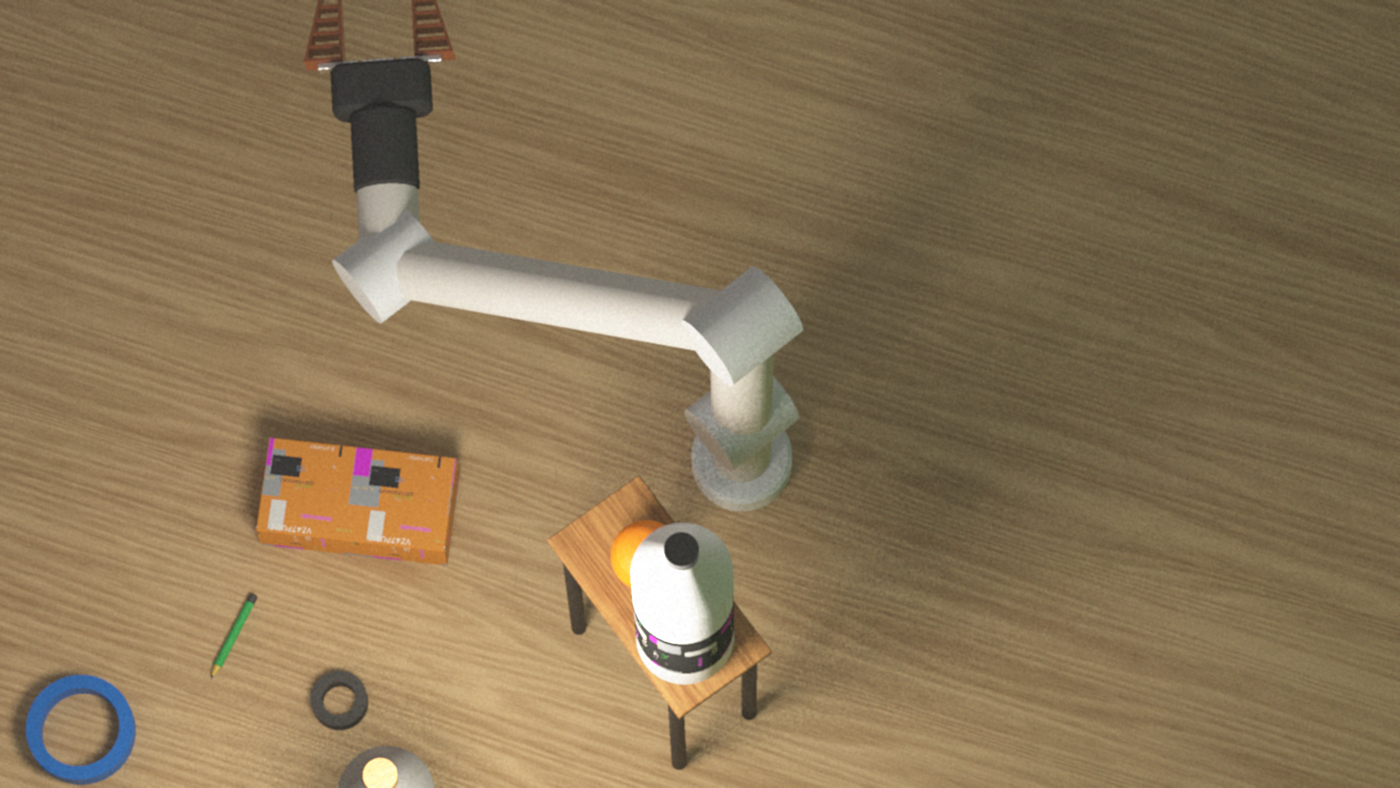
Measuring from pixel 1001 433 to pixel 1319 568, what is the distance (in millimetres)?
332

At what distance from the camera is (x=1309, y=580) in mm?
4988

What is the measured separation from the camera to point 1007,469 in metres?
5.02

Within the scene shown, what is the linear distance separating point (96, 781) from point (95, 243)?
539mm

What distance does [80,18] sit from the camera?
5.16m

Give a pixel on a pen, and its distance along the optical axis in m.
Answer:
[234,633], 4.973 m

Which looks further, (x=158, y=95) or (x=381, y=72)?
(x=158, y=95)

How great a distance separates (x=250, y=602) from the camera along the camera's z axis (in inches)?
196.11

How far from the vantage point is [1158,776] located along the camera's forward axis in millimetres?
4935

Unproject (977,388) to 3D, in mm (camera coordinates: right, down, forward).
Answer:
(269, -5, 5044)

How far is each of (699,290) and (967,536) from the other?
532mm

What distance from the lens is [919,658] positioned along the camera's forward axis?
496.9cm

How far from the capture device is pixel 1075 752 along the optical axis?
4.94m

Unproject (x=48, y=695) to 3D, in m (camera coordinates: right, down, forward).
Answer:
(-0.619, 0.286, 4.941)

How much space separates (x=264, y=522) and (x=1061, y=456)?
0.77 m

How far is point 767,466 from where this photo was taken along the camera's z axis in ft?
16.35

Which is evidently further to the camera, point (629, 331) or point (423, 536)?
point (423, 536)

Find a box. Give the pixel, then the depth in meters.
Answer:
(358, 501), 4.960 meters
